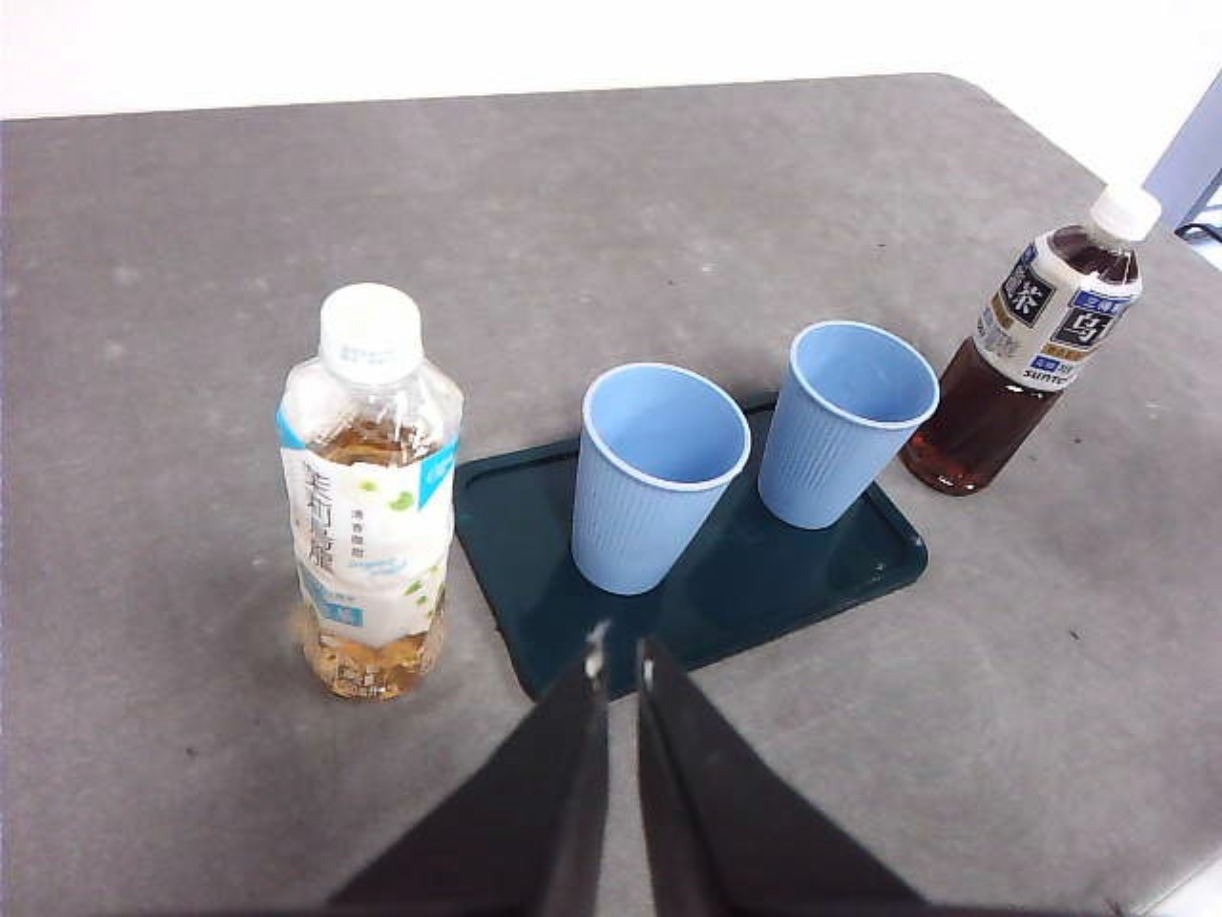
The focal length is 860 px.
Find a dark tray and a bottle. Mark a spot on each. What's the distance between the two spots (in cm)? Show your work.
Dark tray: at (757, 577), depth: about 50.2 cm
Bottle: at (371, 415), depth: about 27.9 cm
Difference across the image: about 17.8 cm
Depth difference = 50.2 - 27.9 = 22.3 cm
Total distance = sqrt(difference across the image^2 + depth difference^2) = sqrt(17.8^2 + 22.3^2) = 28.5 cm
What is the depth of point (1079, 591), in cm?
55.4
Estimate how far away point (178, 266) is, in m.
0.574
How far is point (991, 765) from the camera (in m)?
0.458
